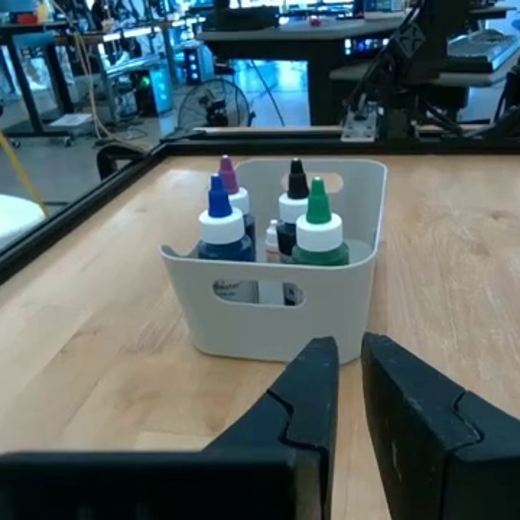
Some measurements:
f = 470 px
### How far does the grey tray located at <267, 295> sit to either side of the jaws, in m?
0.033 m left, roughly.

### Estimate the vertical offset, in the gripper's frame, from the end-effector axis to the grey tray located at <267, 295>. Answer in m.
The gripper should go 0.070 m down.

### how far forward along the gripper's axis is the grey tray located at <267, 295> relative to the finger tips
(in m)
About 0.190 m along the axis.

